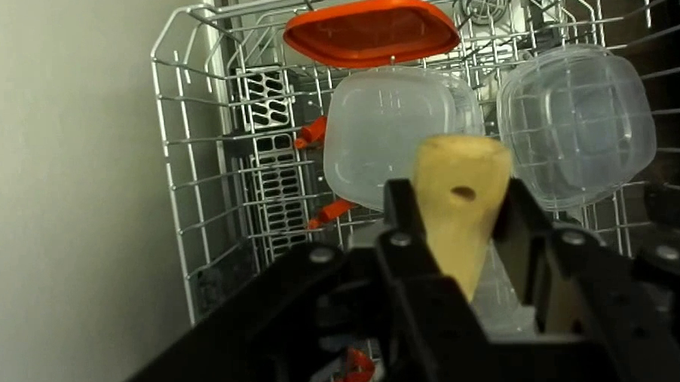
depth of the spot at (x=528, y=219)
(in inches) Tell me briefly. The z-distance from the camera to the spot at (x=528, y=219) is 5.5 in.
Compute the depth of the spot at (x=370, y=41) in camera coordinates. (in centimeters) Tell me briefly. The spot at (x=370, y=41) lies at roughly 58.0 cm from the camera.
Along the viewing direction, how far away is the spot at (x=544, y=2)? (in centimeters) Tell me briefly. The z-distance from the camera to the spot at (x=544, y=2) is 65.5 cm.
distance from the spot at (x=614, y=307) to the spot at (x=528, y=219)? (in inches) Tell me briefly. The distance of the spot at (x=614, y=307) from the spot at (x=528, y=219) is about 1.9 in.
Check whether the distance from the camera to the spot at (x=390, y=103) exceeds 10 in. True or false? true
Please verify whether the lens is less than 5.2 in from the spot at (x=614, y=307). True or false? true
